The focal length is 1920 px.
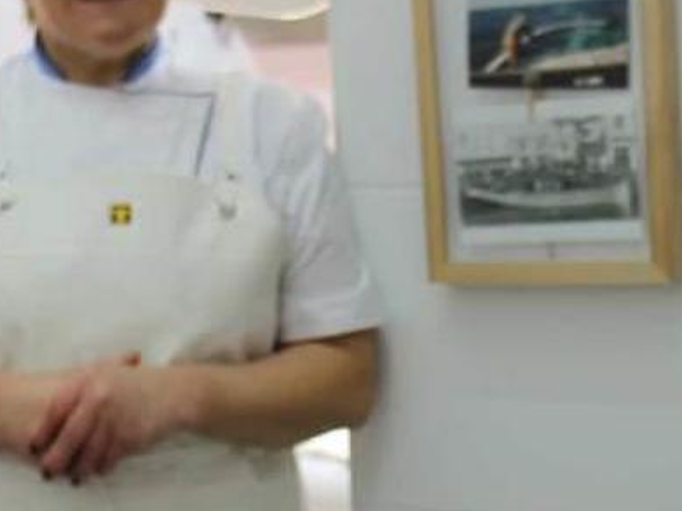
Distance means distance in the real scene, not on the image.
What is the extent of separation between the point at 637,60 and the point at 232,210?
1.38 feet

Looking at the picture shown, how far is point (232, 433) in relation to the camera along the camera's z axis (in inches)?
73.6

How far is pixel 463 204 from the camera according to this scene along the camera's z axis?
196cm

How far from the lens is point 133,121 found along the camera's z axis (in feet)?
6.39

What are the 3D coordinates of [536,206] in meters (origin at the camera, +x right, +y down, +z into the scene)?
(0.20, -0.05, 1.93)

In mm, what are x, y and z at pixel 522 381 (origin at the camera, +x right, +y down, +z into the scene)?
(187, 129, 1979)

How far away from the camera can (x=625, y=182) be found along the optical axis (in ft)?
6.16

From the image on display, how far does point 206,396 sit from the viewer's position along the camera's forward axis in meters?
1.83

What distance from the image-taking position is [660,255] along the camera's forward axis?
1867 mm

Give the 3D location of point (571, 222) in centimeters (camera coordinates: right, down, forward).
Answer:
(23, -3, 191)

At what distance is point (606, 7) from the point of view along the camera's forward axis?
6.09 feet

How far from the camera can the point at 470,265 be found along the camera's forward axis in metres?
1.96

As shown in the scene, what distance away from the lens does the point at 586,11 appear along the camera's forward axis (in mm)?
1871

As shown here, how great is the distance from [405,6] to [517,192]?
0.23 metres

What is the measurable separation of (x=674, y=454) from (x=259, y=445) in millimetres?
413

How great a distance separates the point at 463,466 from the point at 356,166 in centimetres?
34

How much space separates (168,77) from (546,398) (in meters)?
0.51

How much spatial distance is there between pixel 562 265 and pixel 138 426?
0.45 meters
